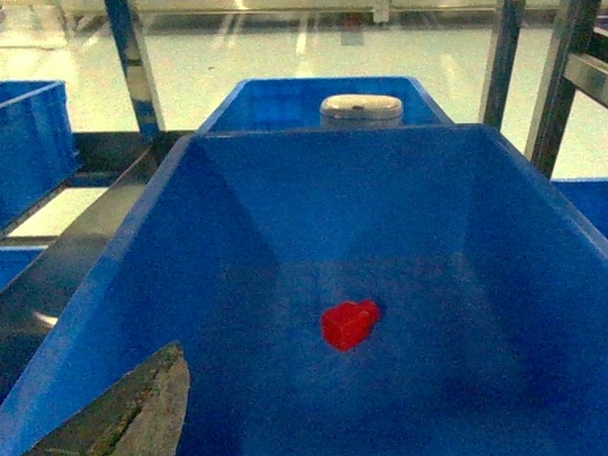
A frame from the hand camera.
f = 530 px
What is the true length of the small red block, not its size in pixels?
A) 11.2 centimetres B) 19.6 centimetres C) 6.4 centimetres
Answer: C
The small red block: how wide?
A) 4.4 centimetres B) 3.0 centimetres
Answer: A
